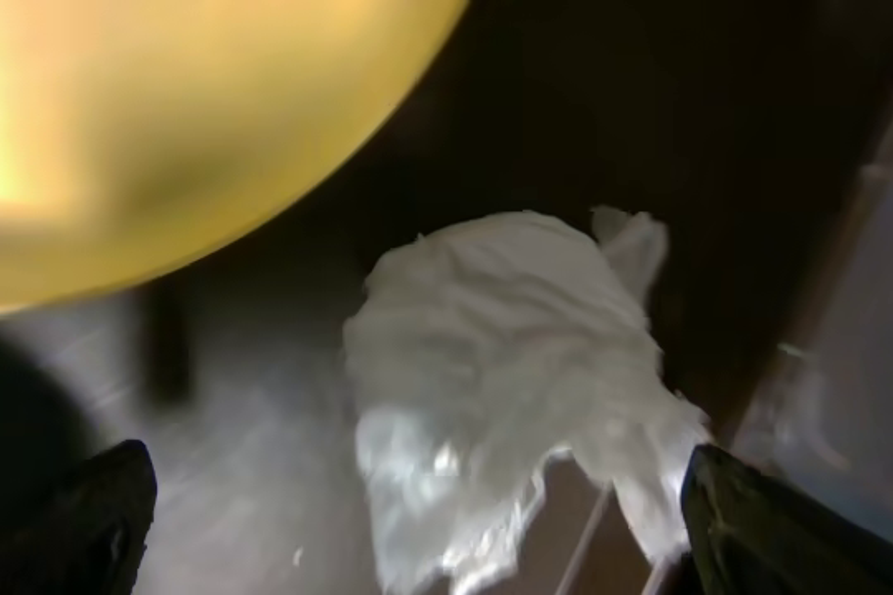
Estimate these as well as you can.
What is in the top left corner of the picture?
A smooth, rounded yellow object
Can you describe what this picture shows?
A blurry close-up shows a crumpled, torn white piece of what looks like tissue or thin plastic, with a rounded yellow object at the upper left and dark gripper tips at the lower corners.
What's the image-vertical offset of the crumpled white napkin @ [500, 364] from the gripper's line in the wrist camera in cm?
2 up
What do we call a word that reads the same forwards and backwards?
A word that reads the same in both directions is called a palindrome.
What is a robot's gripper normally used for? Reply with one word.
Grasping
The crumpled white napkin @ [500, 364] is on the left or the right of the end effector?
right
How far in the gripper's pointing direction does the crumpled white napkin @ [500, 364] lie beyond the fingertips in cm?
1
